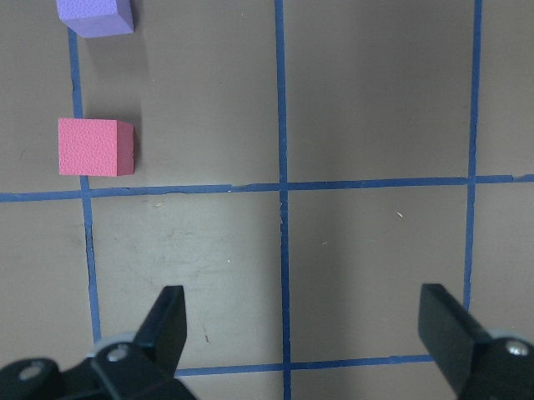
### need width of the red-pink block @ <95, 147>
0.078 m

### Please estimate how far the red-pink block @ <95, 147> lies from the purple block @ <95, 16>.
0.131 m

